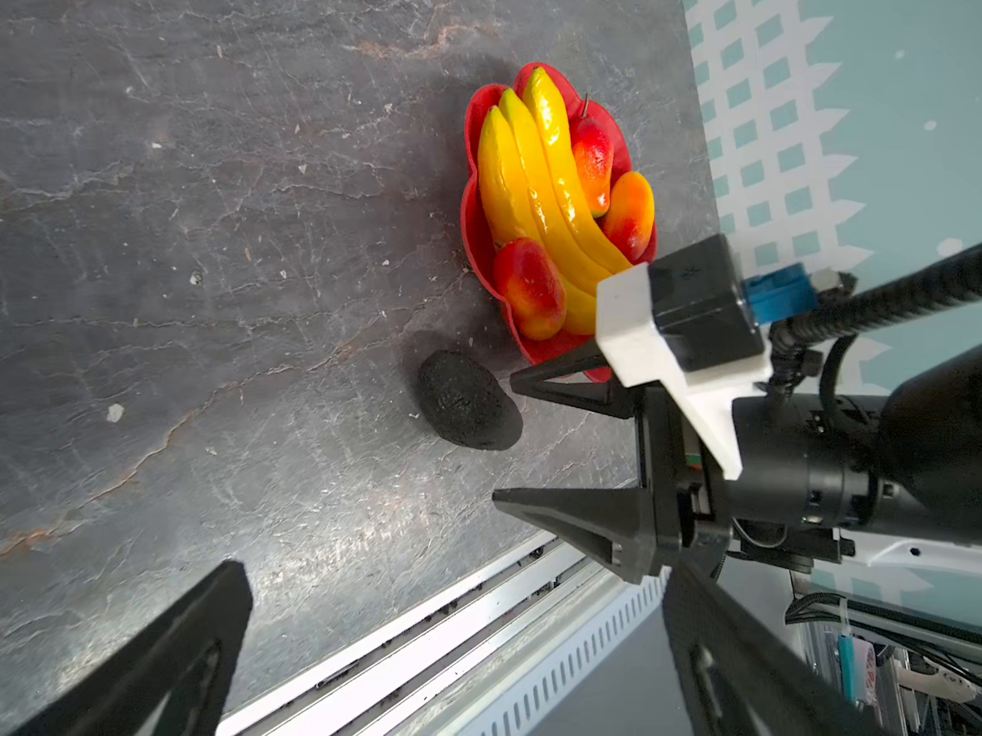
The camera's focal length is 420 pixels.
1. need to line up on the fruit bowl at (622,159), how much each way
6.8 inches right and 2.5 inches up
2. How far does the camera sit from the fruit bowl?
about 16.1 inches
